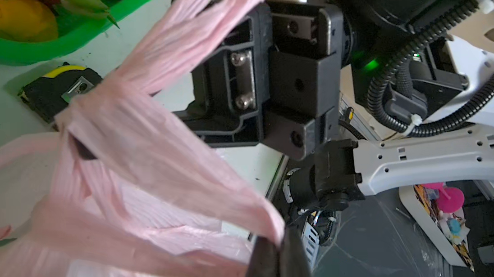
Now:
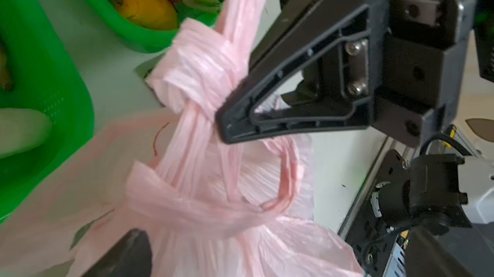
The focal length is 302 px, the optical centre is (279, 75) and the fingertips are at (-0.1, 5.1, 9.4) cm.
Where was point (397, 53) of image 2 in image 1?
[281, 66]
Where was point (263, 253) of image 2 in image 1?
out of view
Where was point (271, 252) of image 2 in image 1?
out of view
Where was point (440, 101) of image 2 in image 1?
[319, 110]
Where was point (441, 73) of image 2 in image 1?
[317, 82]
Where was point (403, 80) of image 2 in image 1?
[288, 93]
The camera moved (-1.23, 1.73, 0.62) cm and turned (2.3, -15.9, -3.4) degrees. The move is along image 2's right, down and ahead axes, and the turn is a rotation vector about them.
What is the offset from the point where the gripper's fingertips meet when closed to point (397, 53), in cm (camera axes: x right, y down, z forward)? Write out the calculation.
In image 1: (281, 66)
Lens distortion: small
Corrected for the turn = (281, 66) rotated by (-2.3, 15.9, 3.4) degrees = (367, 81)
Disparity in x = 367 − 397 = -30 px
Pixels from centre = 367 − 279 = 88 px
Depth = (focal length × move right − pixels from centre × move ahead) / disparity = (302 × (-1.23) − 88 × 0.62) / (-30) = (-371.46 − 54.56) / (-30) = -426.02 / (-30) = 14.2 cm
Right of the camera = (x − centre x) × depth / focal length = (397 − 279) × 14.2 / 302 = 5.5 cm
Down from the camera = (y − centre y) × depth / focal length = (53 − 75) × 14.2 / 302 = -1.0 cm
Offset = (right, down, depth) − fingertips = (5.5, -1.0, 14.2) − (-0.1, 5.1, 9.4) = (5.6, -6.1, 4.8) cm
Between the fingers? no
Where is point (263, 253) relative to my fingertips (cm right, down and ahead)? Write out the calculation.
In image 1: out of view, so can't triangulate
Depth ≈ 16.2 cm
Right of the camera ≈ -0.9 cm
Down from the camera ≈ 9.0 cm
Offset = (right, down, depth) − fingertips = (-0.9, 9.0, 16.2) − (-0.1, 5.1, 9.4) = (-0.8, 3.9, 6.8) cm
Between the fingers? no
